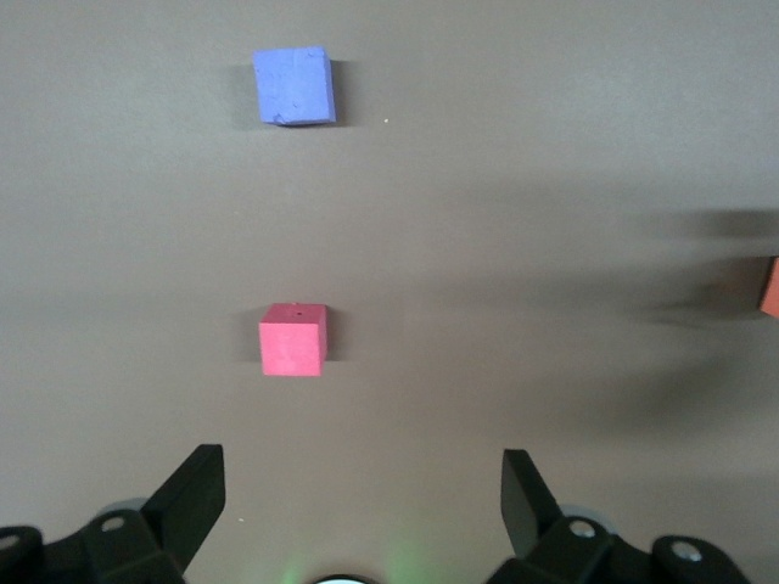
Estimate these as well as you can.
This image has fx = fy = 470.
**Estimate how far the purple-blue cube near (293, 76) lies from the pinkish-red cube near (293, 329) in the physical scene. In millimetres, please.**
~235 millimetres

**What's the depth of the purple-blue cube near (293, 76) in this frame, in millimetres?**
~406 millimetres

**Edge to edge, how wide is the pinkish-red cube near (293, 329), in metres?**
~0.067 metres

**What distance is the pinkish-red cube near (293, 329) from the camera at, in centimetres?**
~47.8 centimetres

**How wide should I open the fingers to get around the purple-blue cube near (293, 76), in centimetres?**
~6.4 centimetres

